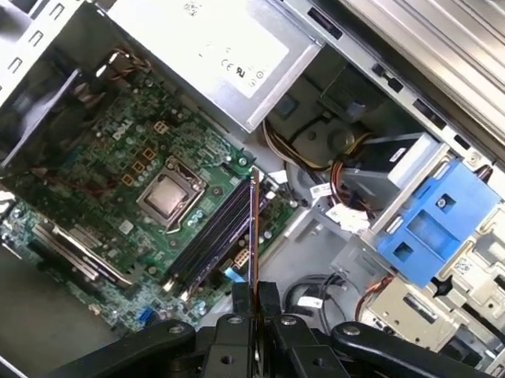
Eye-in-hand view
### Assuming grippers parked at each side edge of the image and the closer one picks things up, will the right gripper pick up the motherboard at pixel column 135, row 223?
No.

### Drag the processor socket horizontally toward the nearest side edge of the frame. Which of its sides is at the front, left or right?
Left.

